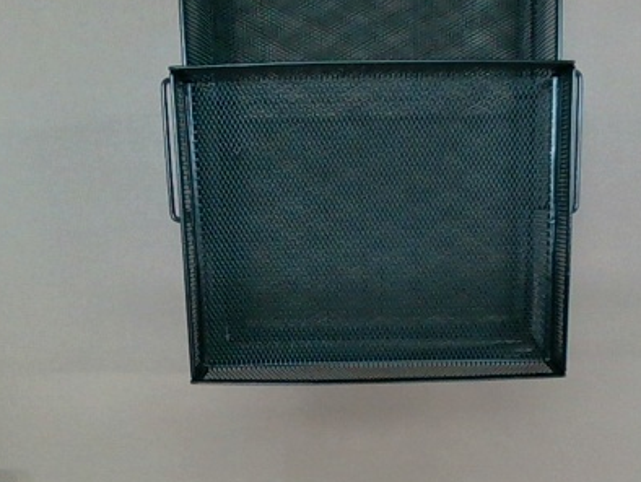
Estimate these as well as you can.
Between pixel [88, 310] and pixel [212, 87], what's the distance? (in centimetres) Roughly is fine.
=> 26 cm
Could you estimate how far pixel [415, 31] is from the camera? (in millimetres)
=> 530 mm
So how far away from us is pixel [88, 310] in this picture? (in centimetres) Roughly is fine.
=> 57 cm
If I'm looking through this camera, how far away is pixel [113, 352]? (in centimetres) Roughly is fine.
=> 58 cm
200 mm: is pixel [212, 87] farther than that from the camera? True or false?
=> true
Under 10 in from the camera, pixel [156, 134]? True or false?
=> false
